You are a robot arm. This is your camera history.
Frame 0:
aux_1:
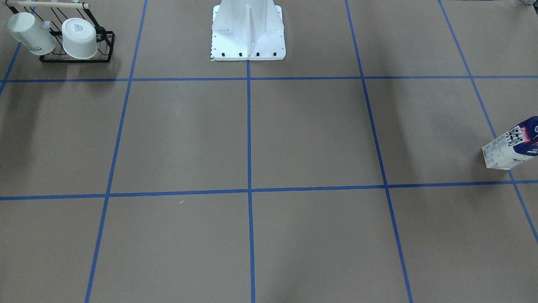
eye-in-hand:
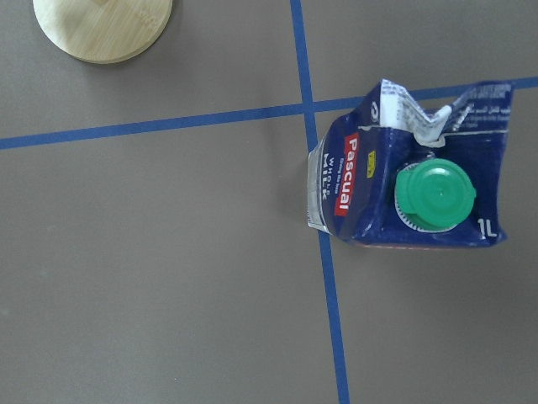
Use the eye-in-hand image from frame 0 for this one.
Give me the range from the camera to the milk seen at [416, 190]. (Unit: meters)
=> about 0.168 m
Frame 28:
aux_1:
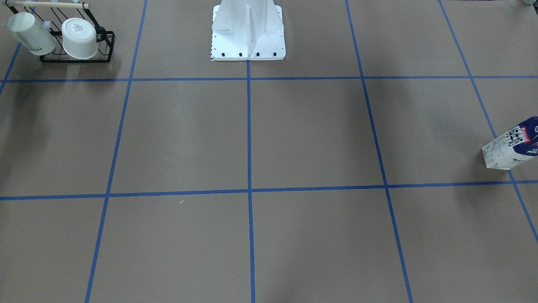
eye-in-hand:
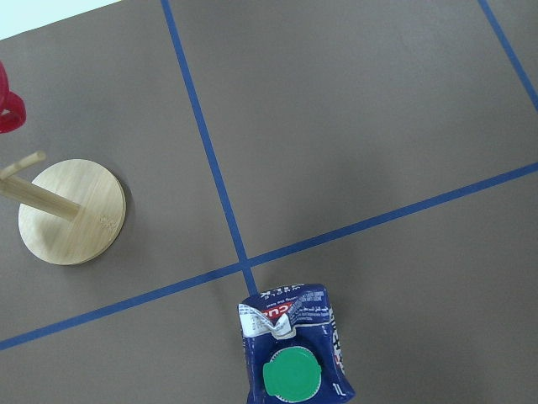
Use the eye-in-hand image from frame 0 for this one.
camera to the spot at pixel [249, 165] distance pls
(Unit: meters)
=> about 0.366 m
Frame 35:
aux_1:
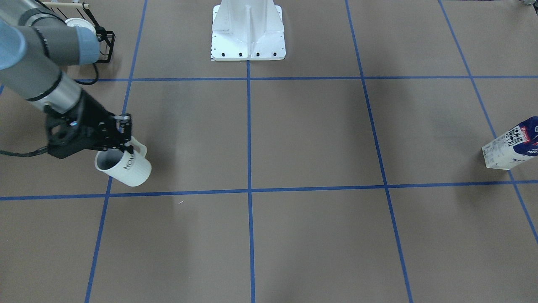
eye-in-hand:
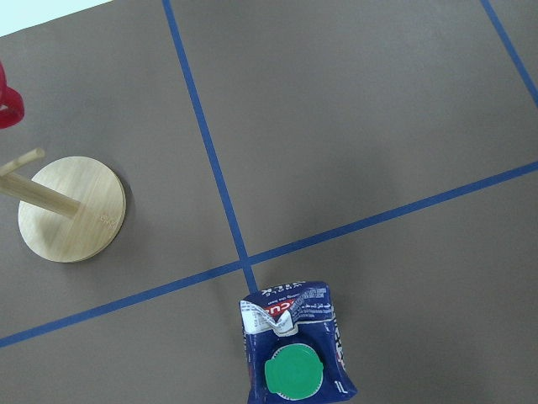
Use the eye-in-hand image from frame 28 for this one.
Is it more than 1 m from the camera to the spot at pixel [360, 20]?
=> nope
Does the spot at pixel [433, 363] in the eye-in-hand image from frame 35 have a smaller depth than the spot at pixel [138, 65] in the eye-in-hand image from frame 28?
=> yep
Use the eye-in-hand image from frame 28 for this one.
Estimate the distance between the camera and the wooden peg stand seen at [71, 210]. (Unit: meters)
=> about 0.450 m
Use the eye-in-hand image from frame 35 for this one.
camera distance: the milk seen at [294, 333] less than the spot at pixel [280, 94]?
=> yep
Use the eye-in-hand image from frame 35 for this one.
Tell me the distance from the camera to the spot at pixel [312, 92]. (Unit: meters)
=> about 0.493 m
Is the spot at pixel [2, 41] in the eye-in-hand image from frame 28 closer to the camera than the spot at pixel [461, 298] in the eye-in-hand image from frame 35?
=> nope
